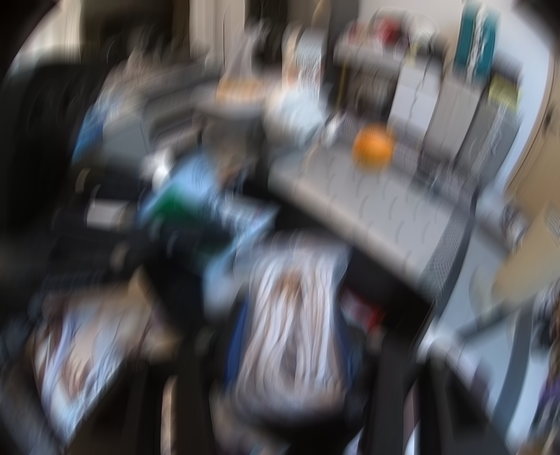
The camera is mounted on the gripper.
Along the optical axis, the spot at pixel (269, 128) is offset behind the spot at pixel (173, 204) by 11.6 in.
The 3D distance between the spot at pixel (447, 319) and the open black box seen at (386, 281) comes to 4.8 in.
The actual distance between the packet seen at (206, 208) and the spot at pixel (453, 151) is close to 71.4 in.
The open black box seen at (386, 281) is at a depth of 5.1 in.
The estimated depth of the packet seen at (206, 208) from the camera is 4.9 in.
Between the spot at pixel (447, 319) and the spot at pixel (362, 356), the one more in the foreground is the spot at pixel (362, 356).
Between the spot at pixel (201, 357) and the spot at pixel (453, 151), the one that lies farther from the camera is the spot at pixel (453, 151).
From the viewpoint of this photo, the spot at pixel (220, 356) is 2.8 in away.
